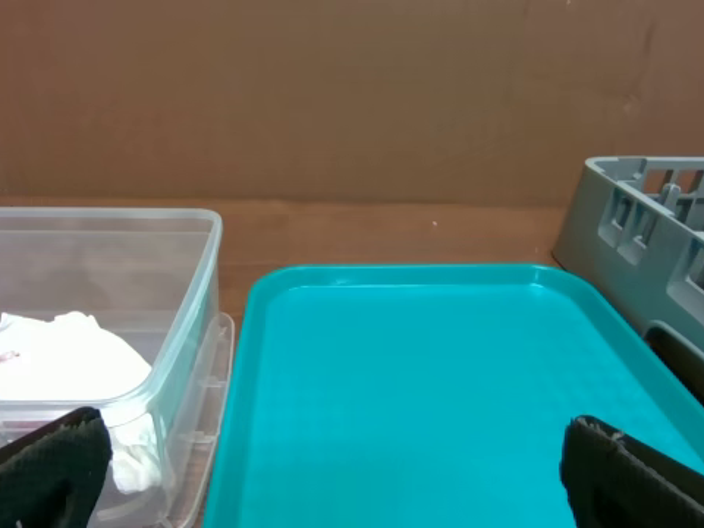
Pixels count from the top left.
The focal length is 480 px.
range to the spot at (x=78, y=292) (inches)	14
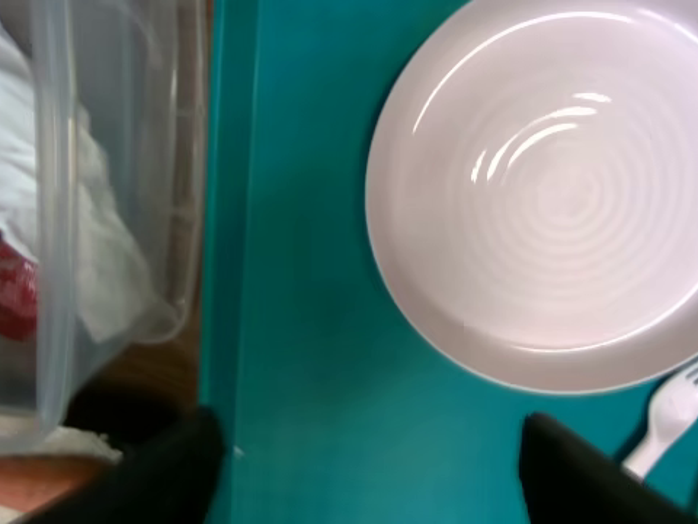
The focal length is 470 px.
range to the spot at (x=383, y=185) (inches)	8
